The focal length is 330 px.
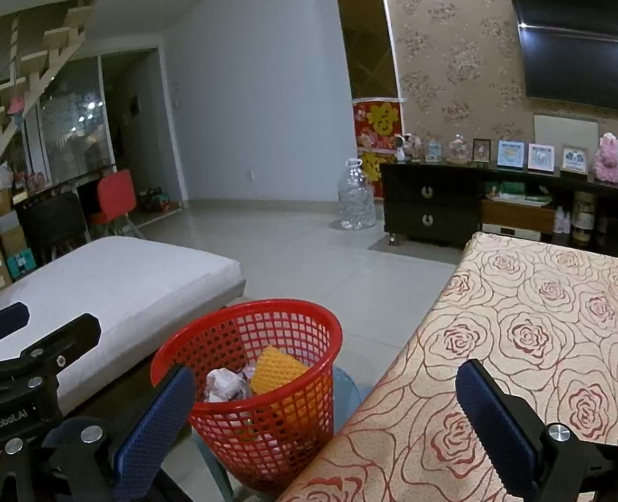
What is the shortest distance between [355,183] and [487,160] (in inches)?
33.71

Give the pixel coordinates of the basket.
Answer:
(250,378)

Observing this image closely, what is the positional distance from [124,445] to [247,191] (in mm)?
3011

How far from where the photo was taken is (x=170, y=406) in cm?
8.4

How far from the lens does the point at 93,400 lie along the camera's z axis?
1.462ft

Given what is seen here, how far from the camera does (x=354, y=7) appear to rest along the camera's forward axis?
164.8 cm

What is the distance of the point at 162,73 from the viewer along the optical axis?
10.307ft

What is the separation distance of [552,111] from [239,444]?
1.87m

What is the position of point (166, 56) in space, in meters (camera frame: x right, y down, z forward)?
(-1.666, -2.287, 3.045)

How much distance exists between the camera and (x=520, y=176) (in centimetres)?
117.3

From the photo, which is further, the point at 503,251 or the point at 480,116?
the point at 480,116

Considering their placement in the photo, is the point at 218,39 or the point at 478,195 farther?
the point at 218,39

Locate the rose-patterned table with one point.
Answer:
[567,352]

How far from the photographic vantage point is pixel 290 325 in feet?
1.34

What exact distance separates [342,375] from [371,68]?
6.165 feet

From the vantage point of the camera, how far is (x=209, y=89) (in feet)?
9.15

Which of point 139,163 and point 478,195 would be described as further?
point 139,163

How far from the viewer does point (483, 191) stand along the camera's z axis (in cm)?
133.4

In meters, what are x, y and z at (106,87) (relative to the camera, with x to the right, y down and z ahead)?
(-2.891, -2.386, 3.577)
